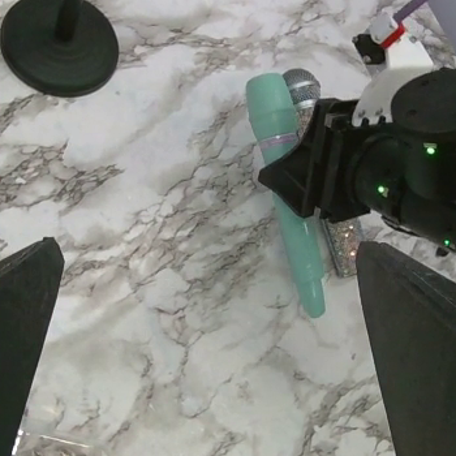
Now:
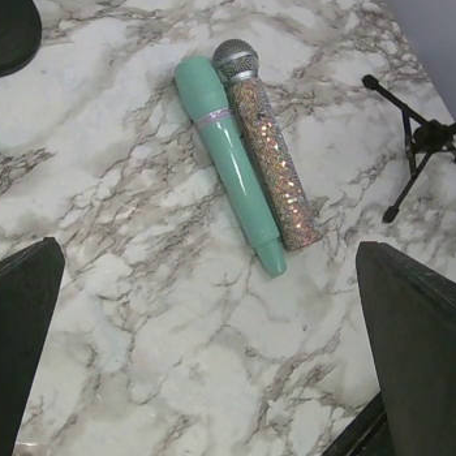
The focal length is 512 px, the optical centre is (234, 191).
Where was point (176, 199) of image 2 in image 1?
[234, 220]
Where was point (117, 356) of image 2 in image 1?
[171, 368]
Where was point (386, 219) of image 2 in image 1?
[440, 253]
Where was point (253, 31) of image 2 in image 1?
[315, 61]
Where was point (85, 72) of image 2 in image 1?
[155, 94]
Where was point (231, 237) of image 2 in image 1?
[285, 261]
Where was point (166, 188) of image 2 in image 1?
[225, 209]
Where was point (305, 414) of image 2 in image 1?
[350, 444]
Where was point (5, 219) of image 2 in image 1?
[76, 229]
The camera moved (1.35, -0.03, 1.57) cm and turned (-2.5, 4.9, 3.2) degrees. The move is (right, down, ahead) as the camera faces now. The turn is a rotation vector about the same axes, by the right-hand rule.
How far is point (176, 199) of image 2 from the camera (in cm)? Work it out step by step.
Same point in image 1: (234, 220)
Lens distortion: small
With the camera's turn undone = (234, 220) rotated by (2.5, -4.9, -3.2) degrees = (191, 199)
Disparity in x = 191 - 176 = 15 px
Pixels from centre = 191 - 234 = -43 px
Depth = (focal length * move right - pixels from centre * move ahead) / disparity = (512 * 1.35 - (-43) * 1.57) / 15 = (691.2 - (-67.51)) / 15 = 758.71 / 15 = 50.6 cm
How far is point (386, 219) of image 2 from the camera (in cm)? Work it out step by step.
Same point in image 1: (440, 253)
Lens distortion: small
With the camera's turn undone = (440, 253) rotated by (2.5, -4.9, -3.2) degrees = (392, 219)
Disparity in x = 392 - 386 = 6 px, too small to triangulate
Estimated depth ≈ 62.6 cm
